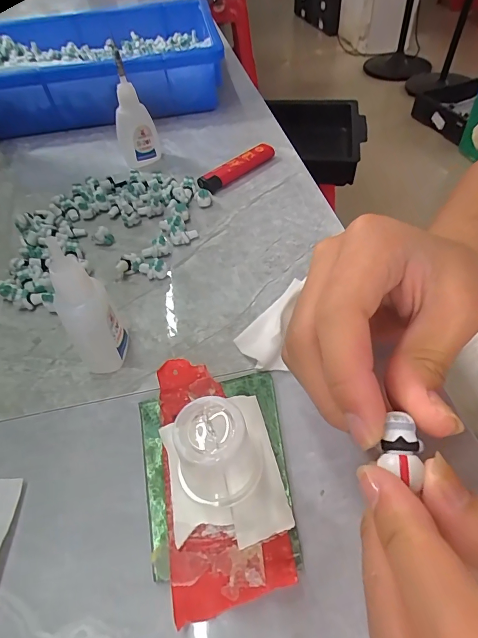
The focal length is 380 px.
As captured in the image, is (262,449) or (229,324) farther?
(229,324)

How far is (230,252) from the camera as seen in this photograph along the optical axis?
0.878 feet

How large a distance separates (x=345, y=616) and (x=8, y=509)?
0.141 meters

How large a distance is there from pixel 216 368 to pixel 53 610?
0.389 feet

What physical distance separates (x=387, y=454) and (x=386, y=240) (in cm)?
7.3

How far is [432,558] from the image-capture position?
0.086 metres

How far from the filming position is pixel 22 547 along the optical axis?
0.513 ft

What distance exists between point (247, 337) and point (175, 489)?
0.281 feet

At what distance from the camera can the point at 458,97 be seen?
204.5 centimetres

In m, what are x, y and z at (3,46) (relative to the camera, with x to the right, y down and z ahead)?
(-0.299, -0.347, 0.483)

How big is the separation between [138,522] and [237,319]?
0.384 feet

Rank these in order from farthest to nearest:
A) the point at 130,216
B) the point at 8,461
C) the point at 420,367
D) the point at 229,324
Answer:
the point at 130,216
the point at 229,324
the point at 8,461
the point at 420,367

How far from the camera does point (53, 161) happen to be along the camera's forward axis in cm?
37.4

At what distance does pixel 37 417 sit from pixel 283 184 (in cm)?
24.9

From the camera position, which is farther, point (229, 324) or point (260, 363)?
point (229, 324)

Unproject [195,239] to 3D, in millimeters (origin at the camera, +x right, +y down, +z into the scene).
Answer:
(-32, -58, 278)

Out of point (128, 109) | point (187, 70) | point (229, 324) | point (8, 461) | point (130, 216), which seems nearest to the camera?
point (8, 461)

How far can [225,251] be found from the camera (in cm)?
26.9

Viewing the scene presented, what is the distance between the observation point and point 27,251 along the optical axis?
0.883ft

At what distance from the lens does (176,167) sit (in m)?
0.350

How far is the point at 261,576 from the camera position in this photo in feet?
0.459

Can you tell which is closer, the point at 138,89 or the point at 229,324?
the point at 229,324

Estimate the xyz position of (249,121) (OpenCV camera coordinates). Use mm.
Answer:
(11, -210, 404)
